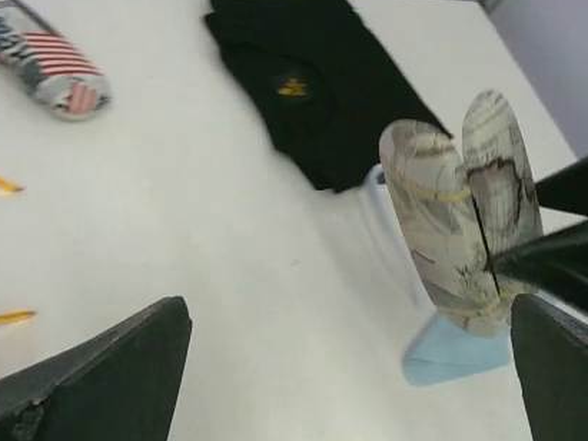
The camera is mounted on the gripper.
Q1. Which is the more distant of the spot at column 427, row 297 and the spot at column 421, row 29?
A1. the spot at column 421, row 29

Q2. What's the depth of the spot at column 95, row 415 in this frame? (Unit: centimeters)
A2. 10 centimeters

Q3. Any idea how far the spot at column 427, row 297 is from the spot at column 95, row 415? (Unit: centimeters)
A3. 51 centimeters

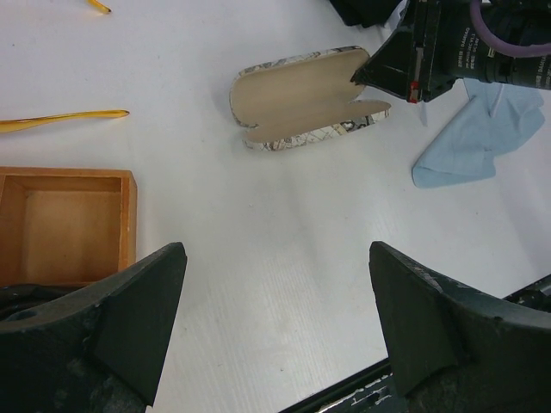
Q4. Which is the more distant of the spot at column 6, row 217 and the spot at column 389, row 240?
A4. the spot at column 389, row 240

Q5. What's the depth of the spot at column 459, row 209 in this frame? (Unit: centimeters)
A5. 41 centimeters

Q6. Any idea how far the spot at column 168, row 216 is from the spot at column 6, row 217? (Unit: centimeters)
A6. 12 centimeters

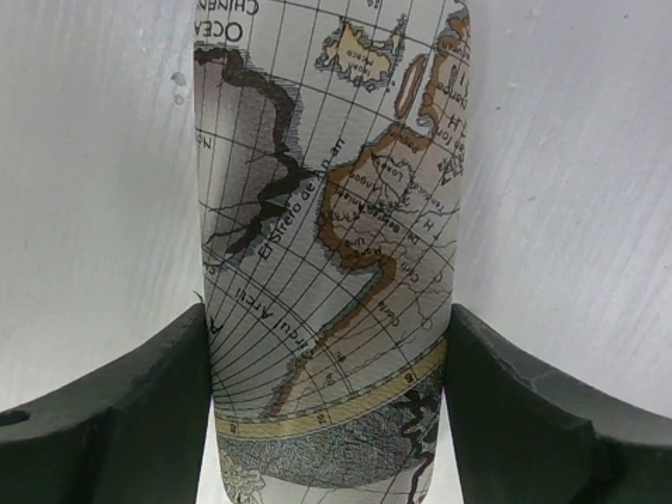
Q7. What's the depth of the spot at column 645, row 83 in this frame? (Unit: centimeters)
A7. 14 centimeters

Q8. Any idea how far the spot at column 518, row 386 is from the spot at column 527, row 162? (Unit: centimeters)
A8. 8 centimeters

